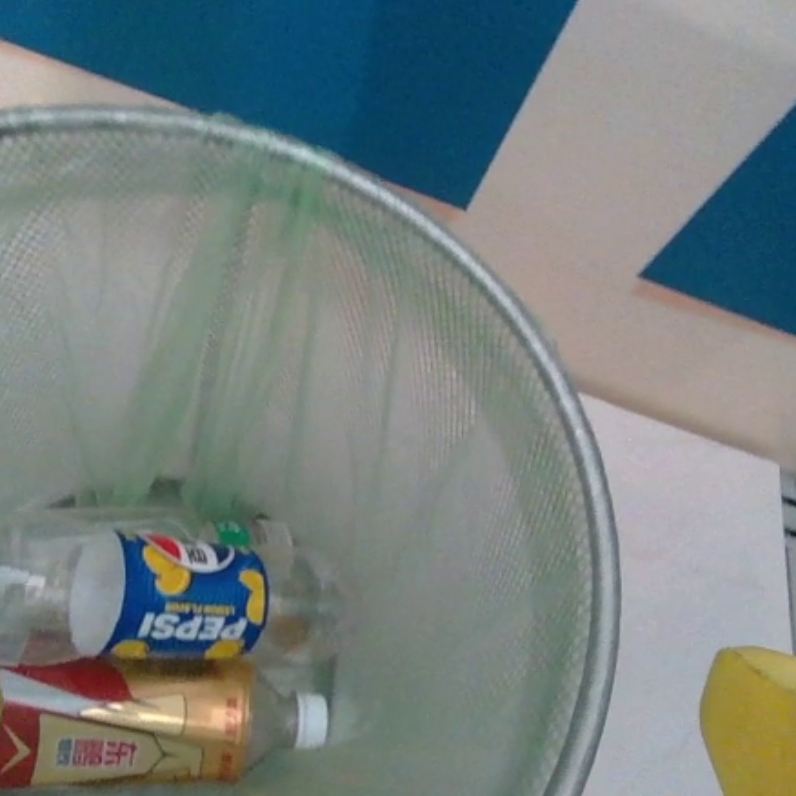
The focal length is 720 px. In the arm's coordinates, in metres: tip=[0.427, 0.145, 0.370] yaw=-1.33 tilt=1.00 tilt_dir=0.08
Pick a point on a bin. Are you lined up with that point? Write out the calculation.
Bin: at (382, 404)
Going straight down, the gripper lands at: (197, 783)
Error right in the image ≈ 0.052 m
Error up in the image ≈ 0.137 m
Image right, in the arm's axes = (cos(yaw), sin(yaw)) = (cos(-1.33), sin(-1.33)) = (0.238, -0.971)
Image up, in the arm's axes = (-sin(yaw), cos(yaw)) = (0.971, 0.238)
Move = error right × image right + error up × image up = 0.052 × (0.238, -0.971) + 0.137 × (0.971, 0.238) = (0.145, -0.018) m
Target = tip + move = (0.427, 0.145) + (0.145, -0.018) = (0.572, 0.127) m
Distance to move = √(0.145² + (-0.018)²) = 0.146 m
Lined up (within 0.02 m)? 0.146 ≥ 0.02, so no
